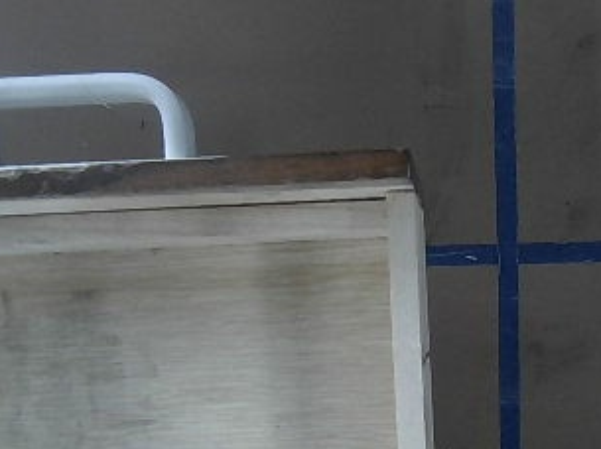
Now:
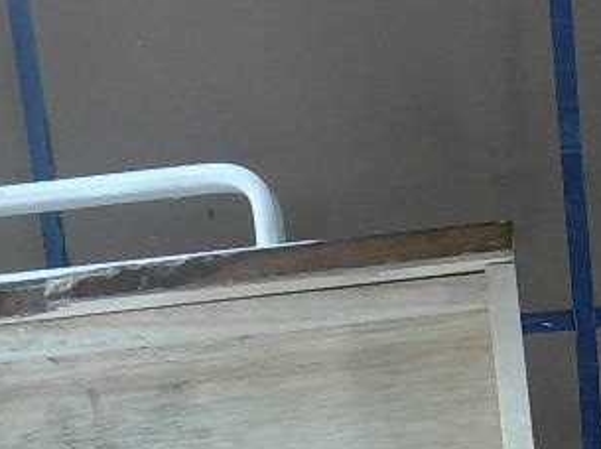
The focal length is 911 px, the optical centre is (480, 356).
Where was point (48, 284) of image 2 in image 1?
out of view
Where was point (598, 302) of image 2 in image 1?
[521, 238]
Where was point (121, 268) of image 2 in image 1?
[23, 172]
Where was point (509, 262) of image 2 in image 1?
[408, 191]
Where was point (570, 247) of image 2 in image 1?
[497, 182]
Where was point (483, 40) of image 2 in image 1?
out of view
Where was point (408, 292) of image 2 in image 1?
[312, 214]
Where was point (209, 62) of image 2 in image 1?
out of view
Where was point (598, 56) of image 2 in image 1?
out of view
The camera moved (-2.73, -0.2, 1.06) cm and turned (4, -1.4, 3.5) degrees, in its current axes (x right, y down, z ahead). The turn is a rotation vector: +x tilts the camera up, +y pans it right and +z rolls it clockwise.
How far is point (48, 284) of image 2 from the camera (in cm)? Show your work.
Match in image 1: out of view, so can't triangulate
Estimated depth ≈ 27.3 cm
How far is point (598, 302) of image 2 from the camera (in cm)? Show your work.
Match in image 1: (521, 238)
Lens distortion: small
Corrected for the turn = (521, 238) rotated by (-4, 1.4, -3.5) degrees = (538, 299)
Disparity in x = 538 - 598 = -60 px
Pixels from centre = 538 - 480 = 58 px
Depth = (focal length * move right - pixels from centre * move ahead) / disparity = (911 * (-2.73) - 58 * 1.06) / (-60) = (-2487.03 - 61.48) / (-60) = -2548.51 / (-60) = 42.5 cm
